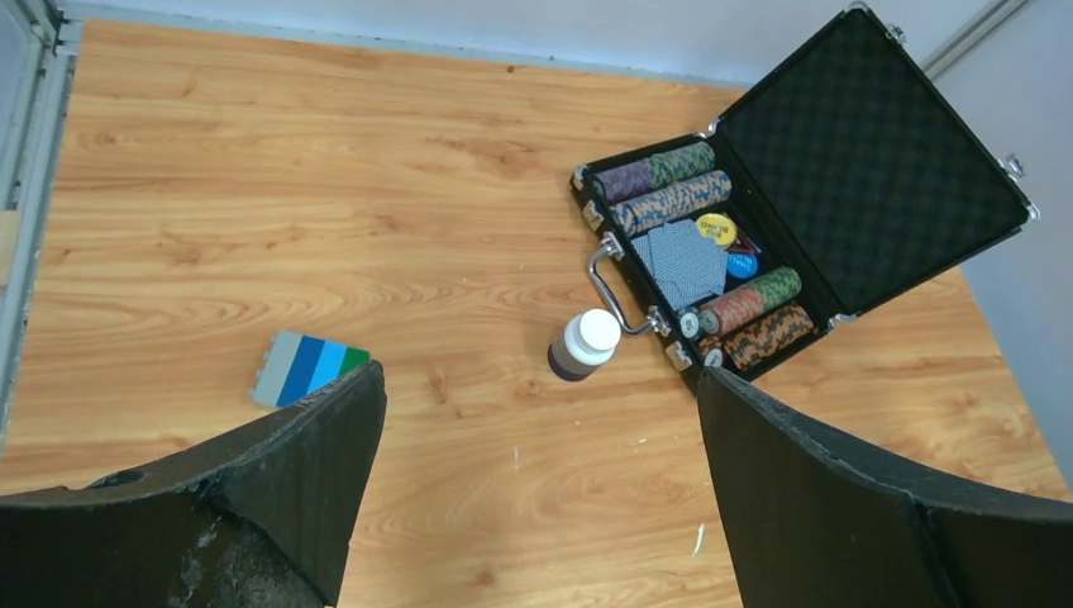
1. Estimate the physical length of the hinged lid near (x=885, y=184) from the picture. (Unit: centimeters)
~29 cm
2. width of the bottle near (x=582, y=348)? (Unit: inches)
~2 in
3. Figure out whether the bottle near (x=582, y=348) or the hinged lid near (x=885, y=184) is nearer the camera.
the bottle
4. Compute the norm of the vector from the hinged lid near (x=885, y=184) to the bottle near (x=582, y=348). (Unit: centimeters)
~40 cm
